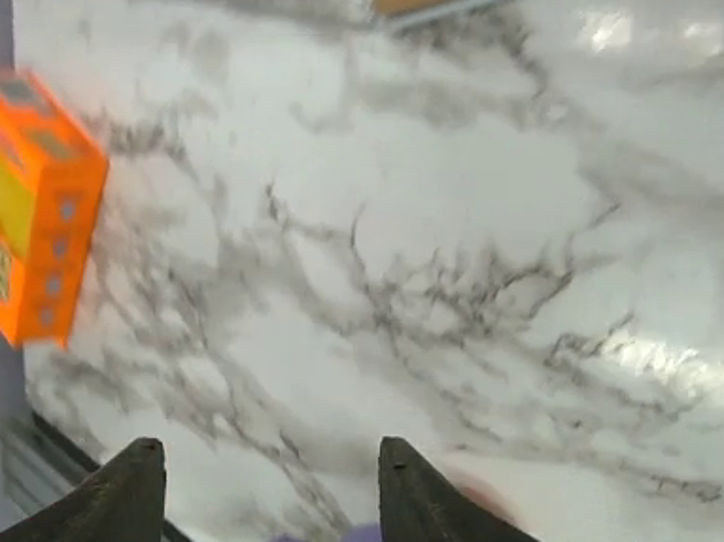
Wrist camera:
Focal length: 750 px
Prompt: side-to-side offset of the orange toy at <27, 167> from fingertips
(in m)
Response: Left 0.142 metres

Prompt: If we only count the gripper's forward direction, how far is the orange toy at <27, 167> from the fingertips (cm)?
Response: 26.0 centimetres

